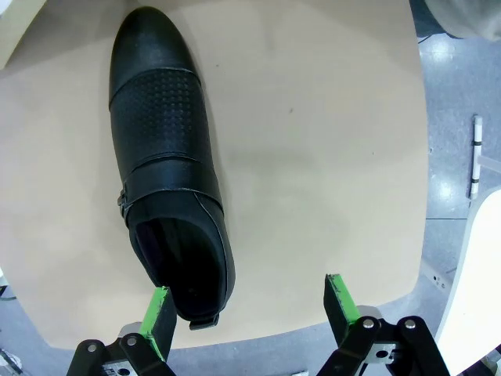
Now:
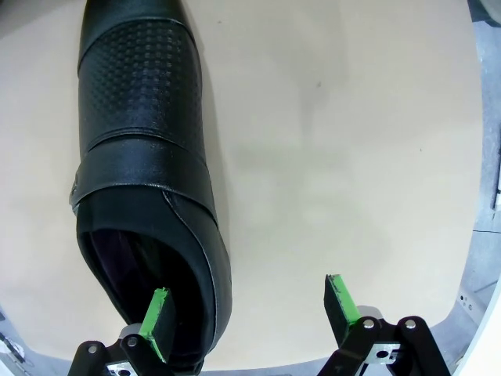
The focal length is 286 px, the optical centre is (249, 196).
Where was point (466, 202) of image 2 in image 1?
[416, 192]
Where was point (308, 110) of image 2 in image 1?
[284, 130]
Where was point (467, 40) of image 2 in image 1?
[414, 63]
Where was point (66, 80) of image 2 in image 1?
[94, 108]
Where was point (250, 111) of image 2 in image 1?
[241, 132]
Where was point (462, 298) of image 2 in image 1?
[435, 278]
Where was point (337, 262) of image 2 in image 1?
[312, 243]
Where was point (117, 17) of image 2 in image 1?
[145, 66]
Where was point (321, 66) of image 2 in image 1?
[293, 96]
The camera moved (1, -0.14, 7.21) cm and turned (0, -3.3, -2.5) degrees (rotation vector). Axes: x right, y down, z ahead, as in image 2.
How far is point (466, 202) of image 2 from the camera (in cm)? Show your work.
Same point in image 1: (416, 192)
Lens distortion: too large to triangulate
Estimated depth ~ 21.6 cm
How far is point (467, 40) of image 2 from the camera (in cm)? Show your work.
Same point in image 1: (414, 63)
Lens distortion: too large to triangulate
Estimated depth ~ 16.7 cm
